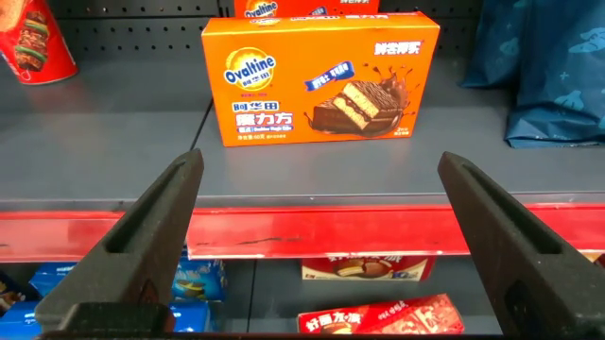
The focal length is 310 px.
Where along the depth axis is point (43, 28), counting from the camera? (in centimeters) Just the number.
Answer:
36.5
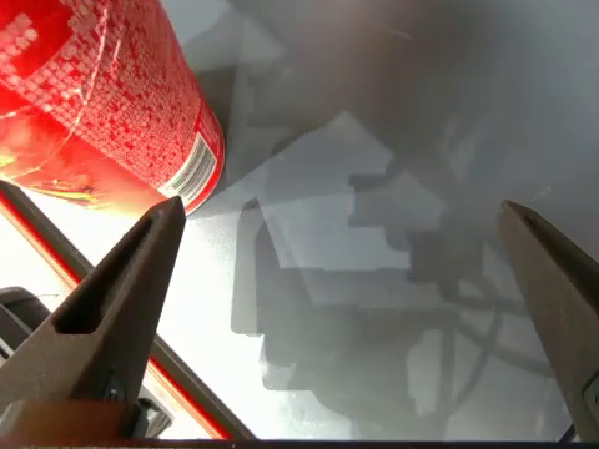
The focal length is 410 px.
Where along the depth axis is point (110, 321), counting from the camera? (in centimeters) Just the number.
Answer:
7.7
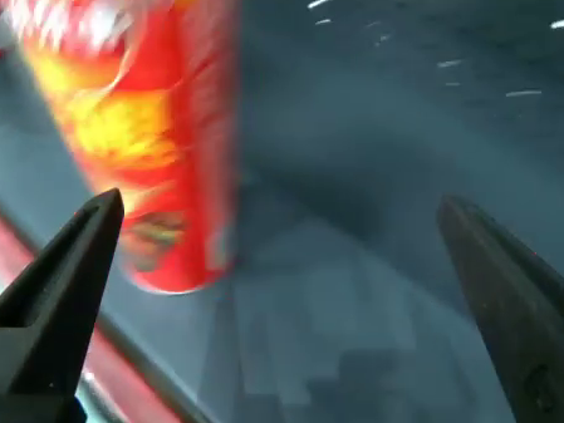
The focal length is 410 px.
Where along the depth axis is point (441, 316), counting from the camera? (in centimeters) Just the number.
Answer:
25.7
